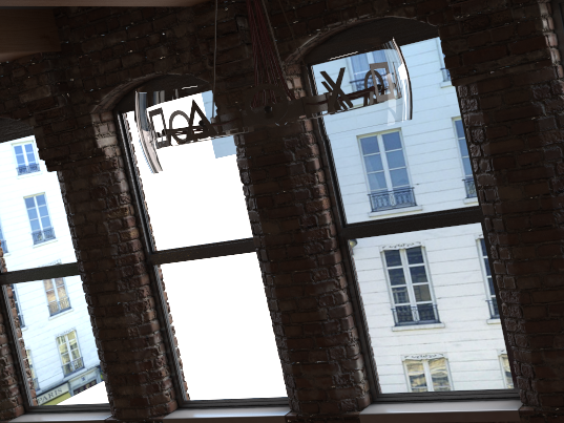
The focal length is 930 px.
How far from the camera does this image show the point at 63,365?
267 inches

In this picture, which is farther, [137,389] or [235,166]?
[137,389]

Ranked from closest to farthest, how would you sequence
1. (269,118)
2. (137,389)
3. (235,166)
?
1. (269,118)
2. (235,166)
3. (137,389)

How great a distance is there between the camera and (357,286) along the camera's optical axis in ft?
17.6

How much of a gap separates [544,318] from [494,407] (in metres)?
0.60

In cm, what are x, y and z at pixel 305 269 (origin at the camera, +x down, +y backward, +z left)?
(33, -533, -13)

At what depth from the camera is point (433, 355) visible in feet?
17.0

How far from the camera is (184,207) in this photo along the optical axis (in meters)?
5.97

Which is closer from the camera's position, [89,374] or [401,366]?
[401,366]

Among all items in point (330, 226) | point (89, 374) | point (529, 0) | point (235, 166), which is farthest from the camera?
point (89, 374)

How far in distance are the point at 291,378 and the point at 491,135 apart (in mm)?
1938

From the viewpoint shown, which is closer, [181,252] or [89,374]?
[181,252]

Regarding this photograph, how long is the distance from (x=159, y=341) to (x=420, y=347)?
184cm

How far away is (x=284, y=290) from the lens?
5434 mm

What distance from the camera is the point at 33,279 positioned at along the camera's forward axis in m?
6.78

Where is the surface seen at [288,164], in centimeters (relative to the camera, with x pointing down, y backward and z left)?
(-27, -526, -4)

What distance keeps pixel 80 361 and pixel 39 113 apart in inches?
71.1

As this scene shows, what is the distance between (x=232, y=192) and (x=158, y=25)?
1096 mm

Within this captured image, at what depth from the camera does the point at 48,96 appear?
584cm

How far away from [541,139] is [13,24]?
10.5 feet

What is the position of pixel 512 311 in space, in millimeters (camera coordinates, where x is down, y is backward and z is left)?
(514, -4750, -1184)

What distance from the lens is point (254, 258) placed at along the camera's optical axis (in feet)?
18.8

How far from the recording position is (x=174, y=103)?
7.93 feet
